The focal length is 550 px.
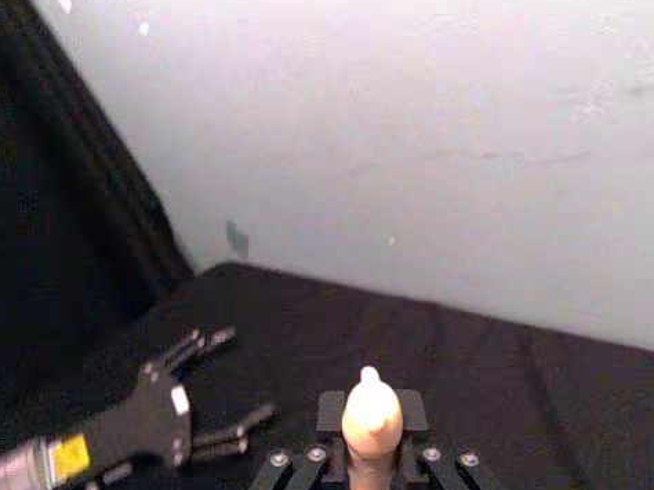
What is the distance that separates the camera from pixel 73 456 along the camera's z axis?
0.364 meters

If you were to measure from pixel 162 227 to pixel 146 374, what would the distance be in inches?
24.26

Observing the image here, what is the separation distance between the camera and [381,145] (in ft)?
1.685

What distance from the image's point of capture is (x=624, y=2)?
0.306 m

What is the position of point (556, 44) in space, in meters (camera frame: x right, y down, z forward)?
(0.151, -0.131, 0.347)

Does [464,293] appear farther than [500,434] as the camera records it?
Yes

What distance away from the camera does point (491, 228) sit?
1.568 ft

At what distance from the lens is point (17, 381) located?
2.939 feet

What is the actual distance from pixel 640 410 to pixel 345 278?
0.376 m

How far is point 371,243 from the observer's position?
614mm

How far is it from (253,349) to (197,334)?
23.5cm

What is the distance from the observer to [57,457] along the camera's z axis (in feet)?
1.195

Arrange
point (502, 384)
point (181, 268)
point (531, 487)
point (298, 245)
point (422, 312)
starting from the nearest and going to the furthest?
point (531, 487)
point (502, 384)
point (422, 312)
point (298, 245)
point (181, 268)

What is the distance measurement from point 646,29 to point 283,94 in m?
0.351

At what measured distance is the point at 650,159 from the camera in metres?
0.348

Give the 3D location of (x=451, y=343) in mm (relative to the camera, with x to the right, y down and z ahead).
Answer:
(121, 94, 522)

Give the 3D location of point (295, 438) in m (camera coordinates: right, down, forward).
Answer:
(-0.028, 0.176, 0.497)

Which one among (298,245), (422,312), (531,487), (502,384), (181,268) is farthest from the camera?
(181,268)

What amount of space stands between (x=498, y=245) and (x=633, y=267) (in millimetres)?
114

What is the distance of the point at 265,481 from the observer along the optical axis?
124mm

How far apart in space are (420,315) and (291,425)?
17.4 cm

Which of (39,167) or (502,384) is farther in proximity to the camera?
(39,167)
